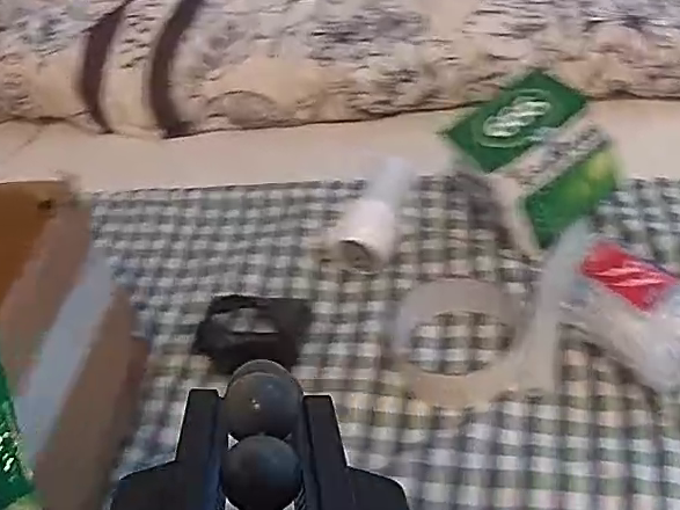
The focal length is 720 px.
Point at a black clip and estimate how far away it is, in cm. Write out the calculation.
Pixel: (251, 326)
Endpoints: (194, 332), (305, 339)
Span in pixels = √((305 - 194)² + (339 - 332)²) = 111 px
Actual span ≈ 6.9 cm
Distance = focal length · actual span / span in pixels = 720 · 6.9 / 111 = 44.8 cm
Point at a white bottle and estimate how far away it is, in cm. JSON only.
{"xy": [374, 216], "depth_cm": 48.8}
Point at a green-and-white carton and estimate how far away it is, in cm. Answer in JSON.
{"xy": [545, 154], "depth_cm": 42.1}
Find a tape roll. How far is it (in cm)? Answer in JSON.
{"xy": [459, 344], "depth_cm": 42.7}
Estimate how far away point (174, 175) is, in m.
0.674
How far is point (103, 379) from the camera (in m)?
0.397
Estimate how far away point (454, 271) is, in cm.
47.6
